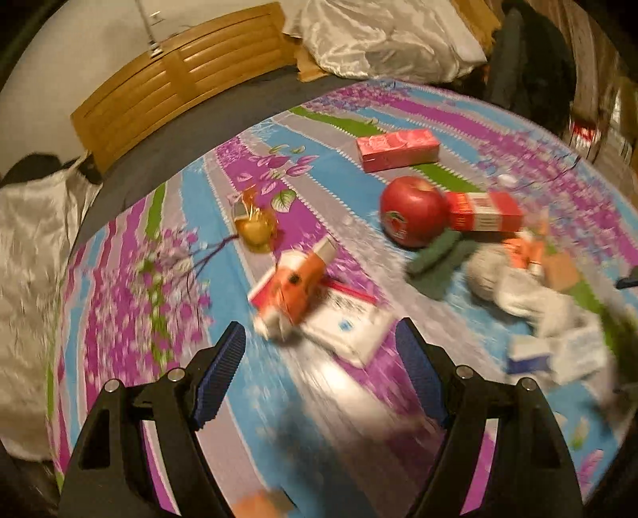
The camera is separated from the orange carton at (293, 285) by 19.8 centimeters.
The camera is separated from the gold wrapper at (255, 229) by 29.3 centimeters.
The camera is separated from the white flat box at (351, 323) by 20.6 centimeters.
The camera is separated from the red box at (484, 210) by 21.2 centimeters.
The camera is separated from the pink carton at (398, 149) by 33.7 centimeters.
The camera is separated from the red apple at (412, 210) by 22.9 centimeters.
